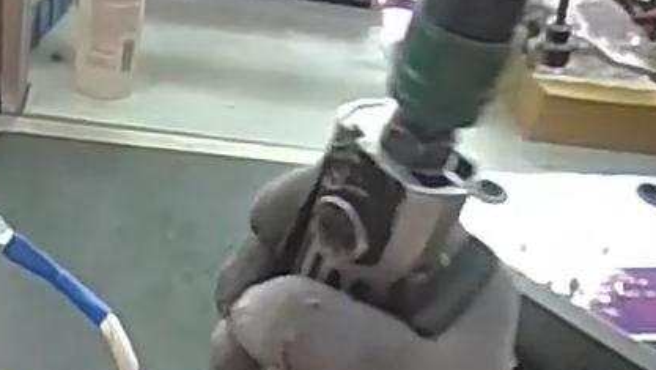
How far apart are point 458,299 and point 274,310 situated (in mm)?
49

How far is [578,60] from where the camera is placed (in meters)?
0.950

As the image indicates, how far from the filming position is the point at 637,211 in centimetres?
76.9

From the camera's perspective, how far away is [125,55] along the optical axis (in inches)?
33.70

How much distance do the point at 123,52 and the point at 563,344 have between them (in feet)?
1.427

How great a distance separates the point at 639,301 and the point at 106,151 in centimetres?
40.4

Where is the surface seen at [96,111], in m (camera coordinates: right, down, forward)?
(-0.188, -0.060, 0.868)

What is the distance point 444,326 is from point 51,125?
610mm

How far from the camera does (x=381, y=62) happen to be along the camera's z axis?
3.361ft

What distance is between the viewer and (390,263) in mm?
296

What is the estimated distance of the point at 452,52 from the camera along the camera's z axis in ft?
0.885

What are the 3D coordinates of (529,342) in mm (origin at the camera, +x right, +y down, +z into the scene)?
(100, 79, 585)

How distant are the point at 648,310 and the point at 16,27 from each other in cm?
47.9

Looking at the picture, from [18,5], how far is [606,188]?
17.42 inches

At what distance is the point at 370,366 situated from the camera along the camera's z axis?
28.8cm

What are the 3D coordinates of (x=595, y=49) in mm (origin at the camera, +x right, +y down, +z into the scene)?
(224, -116, 954)

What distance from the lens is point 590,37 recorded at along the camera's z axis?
0.957 metres

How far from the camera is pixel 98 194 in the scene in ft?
2.566
